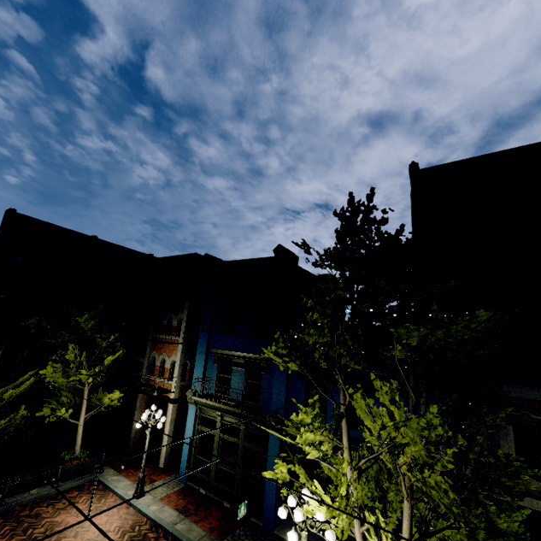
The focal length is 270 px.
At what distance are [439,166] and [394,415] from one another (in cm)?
924

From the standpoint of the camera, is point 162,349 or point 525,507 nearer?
point 525,507

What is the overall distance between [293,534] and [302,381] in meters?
5.66

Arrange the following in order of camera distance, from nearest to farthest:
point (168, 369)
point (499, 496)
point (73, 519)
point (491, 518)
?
point (499, 496), point (491, 518), point (73, 519), point (168, 369)

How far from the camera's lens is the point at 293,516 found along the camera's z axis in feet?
22.3

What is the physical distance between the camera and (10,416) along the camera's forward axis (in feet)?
34.9

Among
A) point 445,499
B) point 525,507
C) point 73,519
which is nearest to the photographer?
point 445,499

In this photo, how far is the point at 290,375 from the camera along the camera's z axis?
39.1 feet

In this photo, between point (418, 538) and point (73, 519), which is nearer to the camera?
point (418, 538)

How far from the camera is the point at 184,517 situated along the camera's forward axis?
10843 millimetres

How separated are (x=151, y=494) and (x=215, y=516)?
3.22m

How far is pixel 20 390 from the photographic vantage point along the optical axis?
11514 mm

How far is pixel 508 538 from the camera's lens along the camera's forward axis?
5.82 m

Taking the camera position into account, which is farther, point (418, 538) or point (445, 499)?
point (418, 538)

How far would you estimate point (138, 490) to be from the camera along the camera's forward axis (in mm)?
11831

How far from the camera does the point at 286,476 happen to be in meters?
7.60

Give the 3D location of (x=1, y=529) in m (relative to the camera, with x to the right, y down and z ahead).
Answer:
(-9.49, 9.11, 9.58)

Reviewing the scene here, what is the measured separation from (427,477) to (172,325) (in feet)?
50.0

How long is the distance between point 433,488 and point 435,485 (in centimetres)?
14

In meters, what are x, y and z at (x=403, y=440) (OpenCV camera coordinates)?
(2.74, 3.50, 5.64)

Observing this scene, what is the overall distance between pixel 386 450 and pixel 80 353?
530 inches

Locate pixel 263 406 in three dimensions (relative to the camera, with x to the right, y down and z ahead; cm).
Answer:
(-31, 603, 1215)

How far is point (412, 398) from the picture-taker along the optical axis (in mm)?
6926
